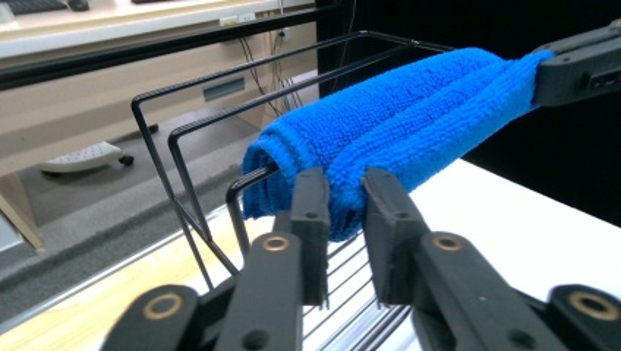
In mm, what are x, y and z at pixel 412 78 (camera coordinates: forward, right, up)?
(160, 51, 49)

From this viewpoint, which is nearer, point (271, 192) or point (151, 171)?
point (271, 192)

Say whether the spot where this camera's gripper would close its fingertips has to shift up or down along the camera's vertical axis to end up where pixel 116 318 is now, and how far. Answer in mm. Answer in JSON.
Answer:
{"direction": "down", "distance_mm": 158}

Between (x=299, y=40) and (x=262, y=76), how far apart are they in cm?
25.7

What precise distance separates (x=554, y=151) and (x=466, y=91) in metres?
1.184

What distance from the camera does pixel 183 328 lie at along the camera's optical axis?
52 millimetres

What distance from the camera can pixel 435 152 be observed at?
13.6cm

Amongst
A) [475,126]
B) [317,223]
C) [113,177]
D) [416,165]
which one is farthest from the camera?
[113,177]

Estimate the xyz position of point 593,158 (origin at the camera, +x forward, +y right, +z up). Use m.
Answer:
(0.987, 0.885, 0.054)

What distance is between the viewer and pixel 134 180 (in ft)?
5.015

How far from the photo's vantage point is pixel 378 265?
8.4cm

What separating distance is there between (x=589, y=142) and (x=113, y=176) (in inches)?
75.99

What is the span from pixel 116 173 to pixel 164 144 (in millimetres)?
296

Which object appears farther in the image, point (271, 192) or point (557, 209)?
point (557, 209)

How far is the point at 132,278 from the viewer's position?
0.408 m

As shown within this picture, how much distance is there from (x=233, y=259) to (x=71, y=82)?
1.052 metres

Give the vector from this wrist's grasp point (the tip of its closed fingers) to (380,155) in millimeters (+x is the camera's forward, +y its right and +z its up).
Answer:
(1, 15, 15)

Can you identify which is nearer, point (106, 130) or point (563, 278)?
point (563, 278)

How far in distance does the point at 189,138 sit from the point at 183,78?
1.894 feet

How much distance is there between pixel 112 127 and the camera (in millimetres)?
1217

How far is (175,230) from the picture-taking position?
50.49 inches

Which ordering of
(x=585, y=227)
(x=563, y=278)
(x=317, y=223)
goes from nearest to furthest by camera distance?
(x=317, y=223)
(x=563, y=278)
(x=585, y=227)

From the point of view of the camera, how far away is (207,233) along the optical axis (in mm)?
183

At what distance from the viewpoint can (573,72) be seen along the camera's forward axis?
14.4 cm

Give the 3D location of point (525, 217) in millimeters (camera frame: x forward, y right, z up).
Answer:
(457, 310, -60)

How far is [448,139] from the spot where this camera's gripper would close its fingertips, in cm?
6.1

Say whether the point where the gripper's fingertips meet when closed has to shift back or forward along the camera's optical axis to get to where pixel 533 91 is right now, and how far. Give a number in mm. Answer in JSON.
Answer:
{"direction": "forward", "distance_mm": 46}
